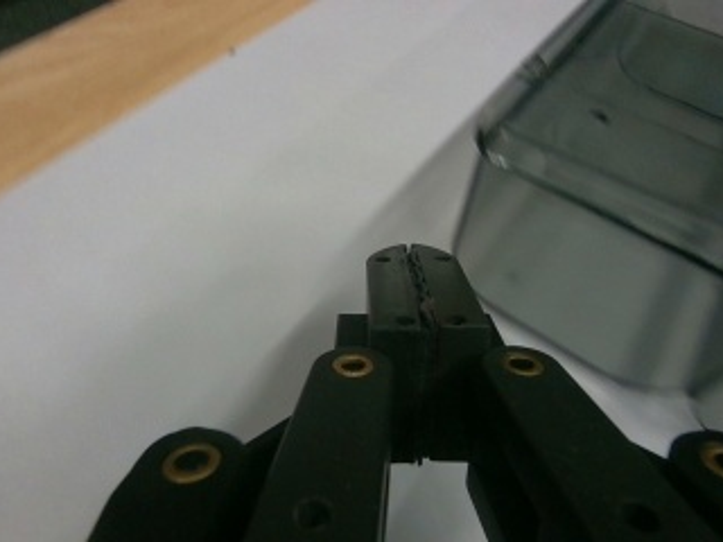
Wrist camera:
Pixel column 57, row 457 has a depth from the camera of 102 millimetres.
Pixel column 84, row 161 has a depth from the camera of 151 millimetres.
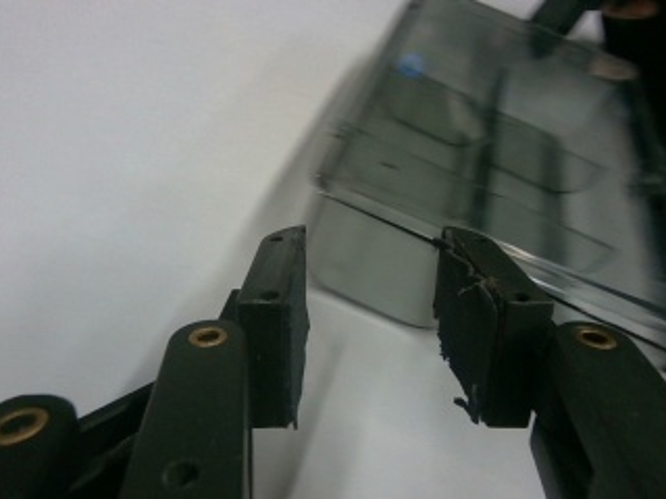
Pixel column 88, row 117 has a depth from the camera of 184 millimetres.
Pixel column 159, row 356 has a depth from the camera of 136 millimetres.
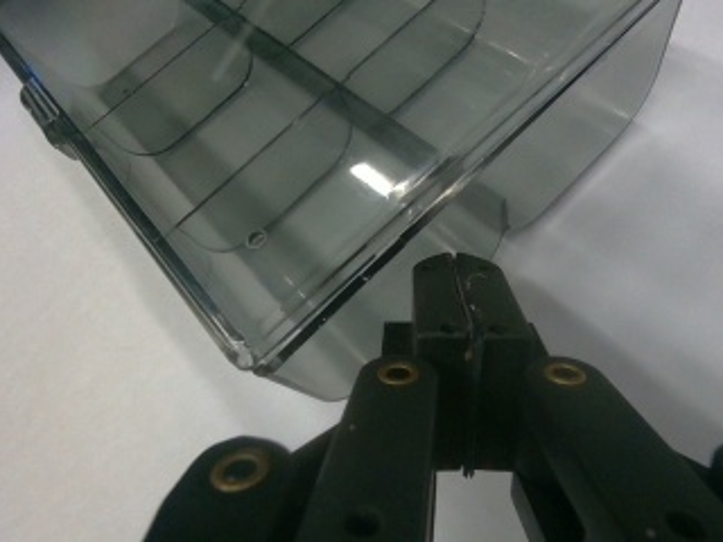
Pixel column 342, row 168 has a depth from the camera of 166 millimetres.
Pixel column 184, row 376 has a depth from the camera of 145 millimetres.
